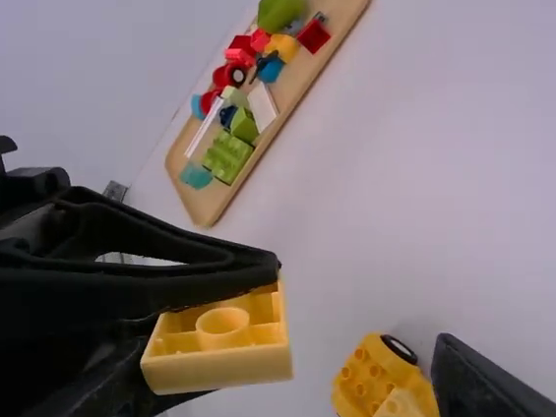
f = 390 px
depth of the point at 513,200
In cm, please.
25.0
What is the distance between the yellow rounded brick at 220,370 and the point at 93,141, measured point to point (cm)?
80.3
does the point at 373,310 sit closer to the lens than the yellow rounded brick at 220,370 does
No.
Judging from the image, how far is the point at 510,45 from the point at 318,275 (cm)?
24.5
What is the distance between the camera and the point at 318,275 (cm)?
34.8
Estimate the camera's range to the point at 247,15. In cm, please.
73.6
